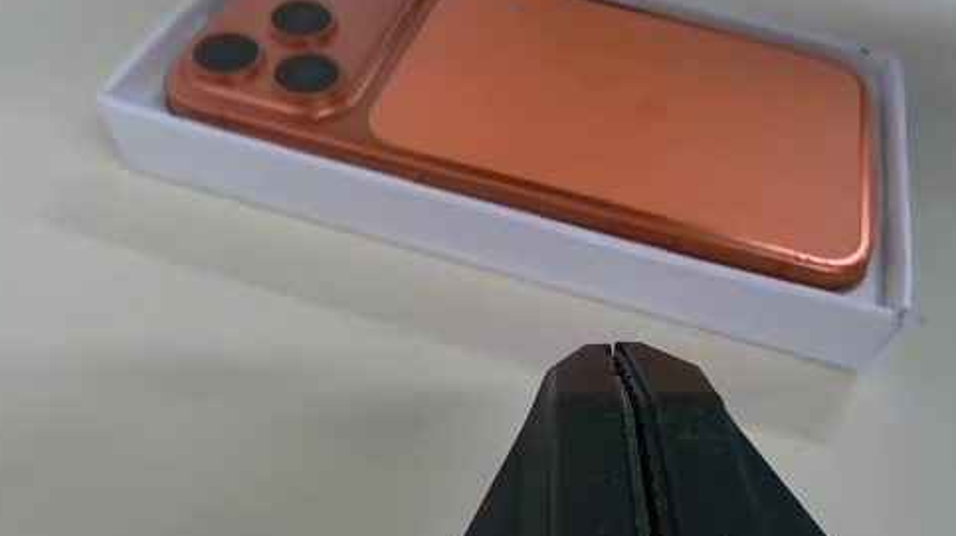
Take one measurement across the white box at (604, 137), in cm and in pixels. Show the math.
Actual size: about 16.8 cm
Edge pixels: (170, 17), (910, 223)
Size in pixels = sqrt((910 - 170)^2 + (223 - 17)^2) = 768 px
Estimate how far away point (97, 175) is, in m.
0.169
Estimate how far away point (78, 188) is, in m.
0.166
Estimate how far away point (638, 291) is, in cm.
15.6
